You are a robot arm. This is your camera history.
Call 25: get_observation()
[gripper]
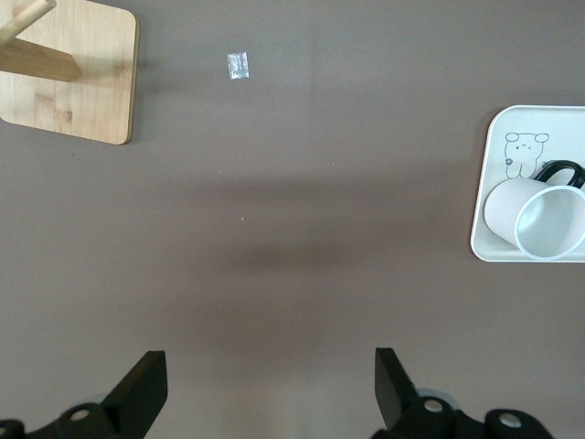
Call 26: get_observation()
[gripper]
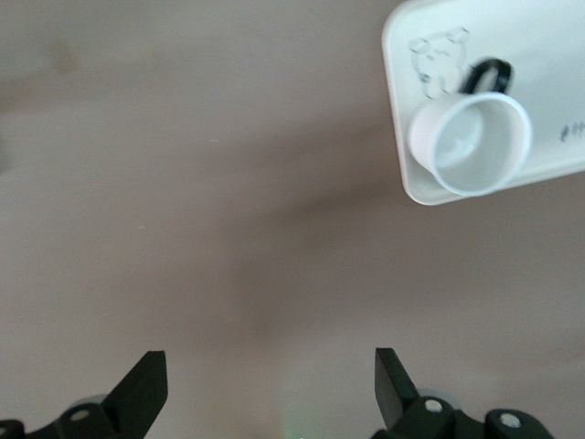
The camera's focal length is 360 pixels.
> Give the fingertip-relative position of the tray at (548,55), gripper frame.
281 millimeters right, 223 millimeters up and 232 millimeters forward
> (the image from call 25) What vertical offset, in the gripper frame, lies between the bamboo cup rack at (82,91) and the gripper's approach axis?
203 millimeters up
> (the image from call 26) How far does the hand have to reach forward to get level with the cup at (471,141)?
260 millimeters
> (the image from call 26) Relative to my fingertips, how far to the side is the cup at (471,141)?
215 millimeters right
